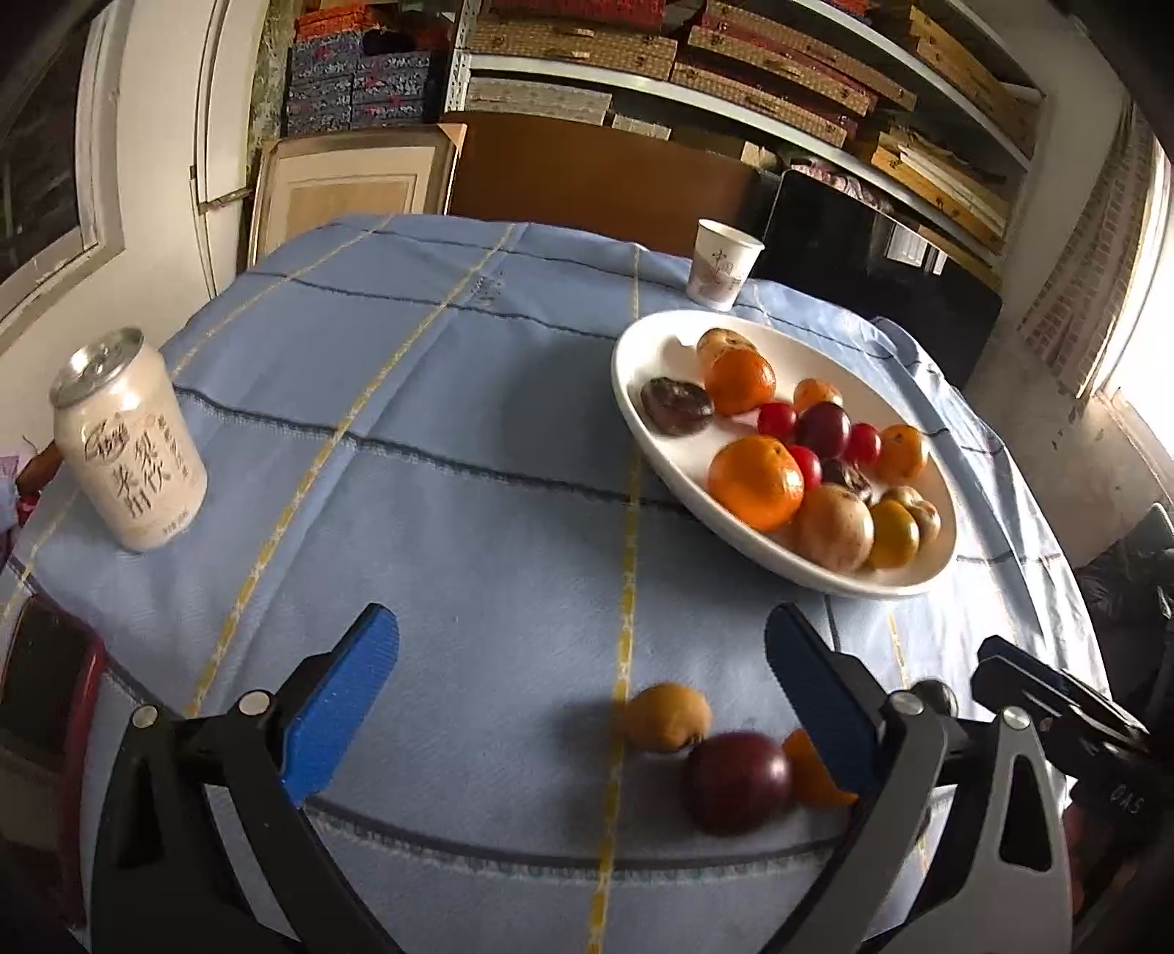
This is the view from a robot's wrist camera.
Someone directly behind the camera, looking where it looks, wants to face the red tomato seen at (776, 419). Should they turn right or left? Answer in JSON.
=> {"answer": "right"}
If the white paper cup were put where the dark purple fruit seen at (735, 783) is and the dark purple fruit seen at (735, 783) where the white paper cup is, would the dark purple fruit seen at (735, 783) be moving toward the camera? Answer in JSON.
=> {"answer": "no"}
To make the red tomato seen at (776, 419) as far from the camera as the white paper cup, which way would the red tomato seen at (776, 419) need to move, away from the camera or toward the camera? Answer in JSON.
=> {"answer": "away from the camera"}
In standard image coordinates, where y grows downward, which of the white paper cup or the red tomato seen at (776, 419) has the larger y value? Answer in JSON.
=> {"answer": "the red tomato"}
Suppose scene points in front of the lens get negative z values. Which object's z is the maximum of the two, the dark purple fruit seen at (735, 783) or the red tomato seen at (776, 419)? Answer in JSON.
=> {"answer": "the dark purple fruit"}
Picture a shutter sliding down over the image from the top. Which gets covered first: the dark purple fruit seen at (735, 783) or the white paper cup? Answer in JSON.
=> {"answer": "the white paper cup"}
